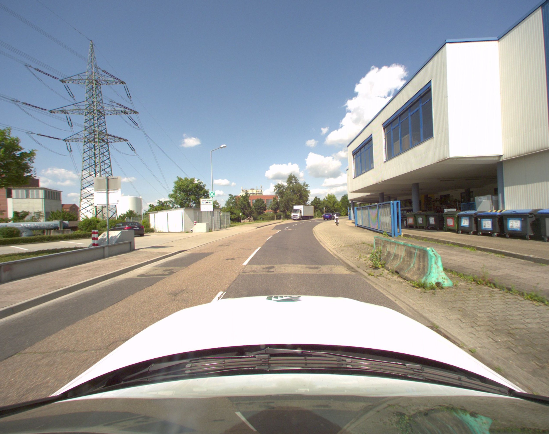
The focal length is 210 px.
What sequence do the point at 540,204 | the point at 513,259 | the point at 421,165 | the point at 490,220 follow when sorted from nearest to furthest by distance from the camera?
the point at 513,259, the point at 540,204, the point at 490,220, the point at 421,165

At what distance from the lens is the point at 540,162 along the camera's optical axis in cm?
977

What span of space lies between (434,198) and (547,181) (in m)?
30.2

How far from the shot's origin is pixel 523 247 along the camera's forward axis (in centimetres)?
766

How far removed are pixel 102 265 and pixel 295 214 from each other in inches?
1743

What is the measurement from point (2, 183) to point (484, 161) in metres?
20.7

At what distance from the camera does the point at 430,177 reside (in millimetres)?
18073

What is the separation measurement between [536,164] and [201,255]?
53.9ft

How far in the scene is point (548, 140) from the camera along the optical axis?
9120 millimetres

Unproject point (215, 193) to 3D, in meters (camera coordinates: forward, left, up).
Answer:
(22.11, 6.11, 2.41)

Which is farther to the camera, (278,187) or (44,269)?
(278,187)

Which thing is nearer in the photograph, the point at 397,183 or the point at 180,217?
the point at 397,183

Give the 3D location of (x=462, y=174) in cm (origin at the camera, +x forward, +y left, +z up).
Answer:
(1759, -1605, 356)

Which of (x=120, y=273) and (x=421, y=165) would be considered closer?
(x=120, y=273)

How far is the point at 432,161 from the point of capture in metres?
12.6

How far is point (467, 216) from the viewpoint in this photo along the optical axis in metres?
12.6

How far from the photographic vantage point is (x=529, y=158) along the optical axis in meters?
10.2

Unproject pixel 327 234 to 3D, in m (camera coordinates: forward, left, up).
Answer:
(15.74, -3.98, -1.33)

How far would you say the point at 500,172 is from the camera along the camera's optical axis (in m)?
11.7

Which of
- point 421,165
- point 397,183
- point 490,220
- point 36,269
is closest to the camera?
point 36,269

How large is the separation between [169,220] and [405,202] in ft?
136

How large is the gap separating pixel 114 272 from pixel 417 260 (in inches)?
318

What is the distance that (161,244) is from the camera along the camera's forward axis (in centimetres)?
1253
